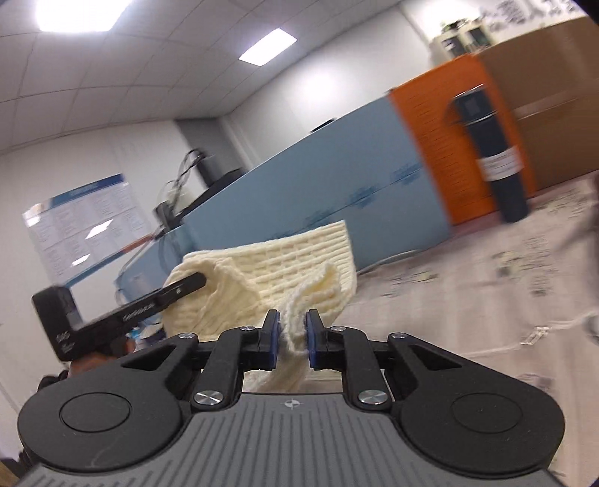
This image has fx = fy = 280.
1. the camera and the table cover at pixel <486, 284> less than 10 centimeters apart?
no
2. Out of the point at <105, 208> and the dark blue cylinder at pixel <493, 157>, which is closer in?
the dark blue cylinder at pixel <493, 157>
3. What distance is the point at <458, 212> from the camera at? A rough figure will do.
around 46 centimeters
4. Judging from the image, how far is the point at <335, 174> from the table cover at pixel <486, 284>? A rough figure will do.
around 30 centimeters
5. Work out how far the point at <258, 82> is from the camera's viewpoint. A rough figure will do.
around 377 centimeters
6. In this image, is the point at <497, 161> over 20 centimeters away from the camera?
yes
